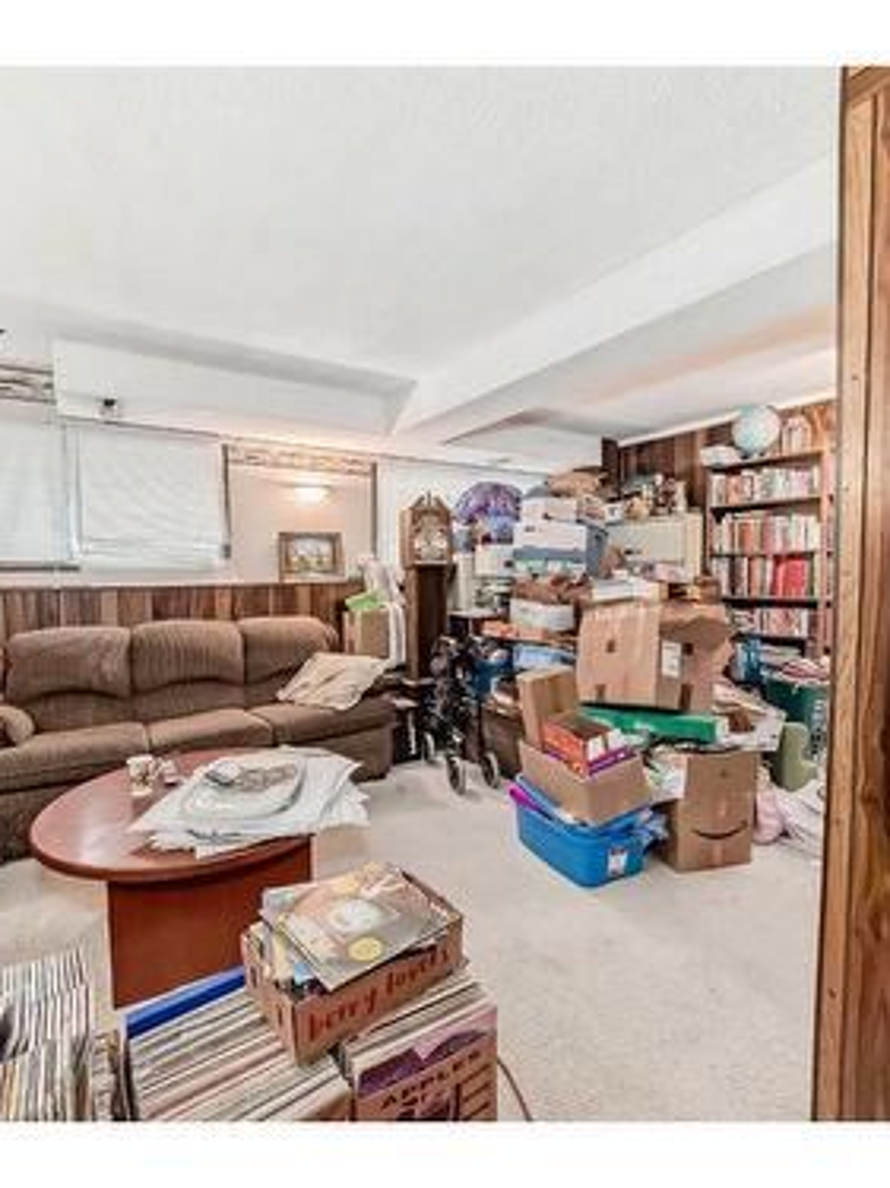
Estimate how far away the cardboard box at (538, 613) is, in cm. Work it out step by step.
Opposite edges: (508, 612), (575, 620)
True size ≈ 35.8 cm
Size in the image = √((575 - 508)² + (620 - 612)²) = 67 px
Focal length ≈ 580 px
Depth = focal length × true size / size in the image = 580 × 35.8 / 67 = 309.9 cm
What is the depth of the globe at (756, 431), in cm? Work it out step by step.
Opposite edges: (755, 406), (755, 458)
True size ≈ 31.5 cm
Size in the image = 458 - 406 = 52 px
Depth = focal length × true size / size in the image = 580 × 31.5 / 52 = 351.3 cm
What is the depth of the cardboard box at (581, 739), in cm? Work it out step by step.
Opposite edges: (548, 719), (625, 759)
True size ≈ 34.1 cm
Size in the image = √((625 - 548)² + (759 - 719)²) = 87 px
Depth = focal length × true size / size in the image = 580 × 34.1 / 87 = 227.3 cm
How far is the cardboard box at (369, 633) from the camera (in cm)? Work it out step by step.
Opposite edges: (374, 608), (374, 657)
True size ≈ 32.8 cm
Size in the image = 657 - 608 = 49 px
Depth = focal length × true size / size in the image = 580 × 32.8 / 49 = 388.2 cm
